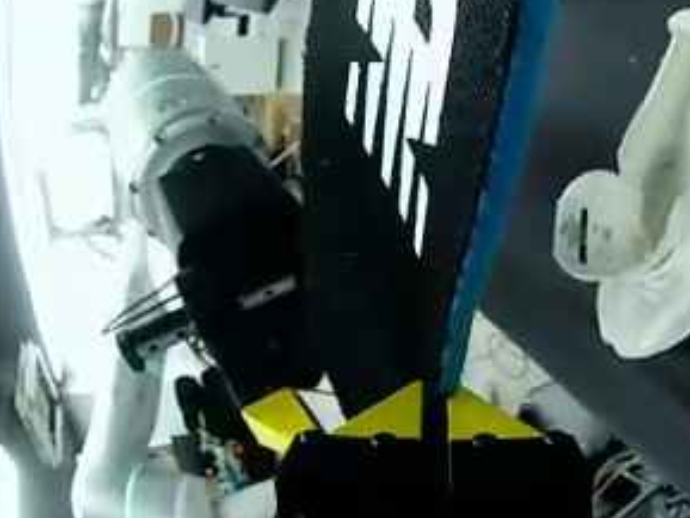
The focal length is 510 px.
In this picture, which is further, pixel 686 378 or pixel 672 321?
pixel 686 378

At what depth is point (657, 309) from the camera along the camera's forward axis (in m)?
0.317

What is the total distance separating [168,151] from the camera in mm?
267

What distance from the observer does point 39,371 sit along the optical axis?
458.2 centimetres

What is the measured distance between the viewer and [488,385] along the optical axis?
1.913m

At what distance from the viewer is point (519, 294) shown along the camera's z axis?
21.82 inches

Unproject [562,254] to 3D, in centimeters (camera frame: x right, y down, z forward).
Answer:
(12.5, -0.1, 27.4)

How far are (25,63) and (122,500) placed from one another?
440.5cm

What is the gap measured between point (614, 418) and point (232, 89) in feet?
12.370

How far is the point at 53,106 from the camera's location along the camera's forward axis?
3.862 metres

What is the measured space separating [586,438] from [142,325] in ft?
3.757

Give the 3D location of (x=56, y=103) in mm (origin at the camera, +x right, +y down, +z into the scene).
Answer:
(-2654, -1270, 3861)

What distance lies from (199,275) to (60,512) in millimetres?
5614

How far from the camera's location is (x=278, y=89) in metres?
3.850

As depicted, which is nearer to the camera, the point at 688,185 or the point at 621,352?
the point at 688,185

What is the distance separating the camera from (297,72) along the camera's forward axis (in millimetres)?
3527

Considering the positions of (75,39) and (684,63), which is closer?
(684,63)

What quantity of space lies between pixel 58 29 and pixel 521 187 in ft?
14.693

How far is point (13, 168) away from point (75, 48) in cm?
339.2

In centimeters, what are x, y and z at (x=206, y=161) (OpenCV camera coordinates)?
(-7.6, -5.1, 26.3)

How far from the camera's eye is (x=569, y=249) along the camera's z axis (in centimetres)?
27.6

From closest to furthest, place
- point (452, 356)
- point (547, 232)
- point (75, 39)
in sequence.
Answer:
point (452, 356) → point (547, 232) → point (75, 39)

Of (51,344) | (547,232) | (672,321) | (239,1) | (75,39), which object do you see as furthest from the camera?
(51,344)
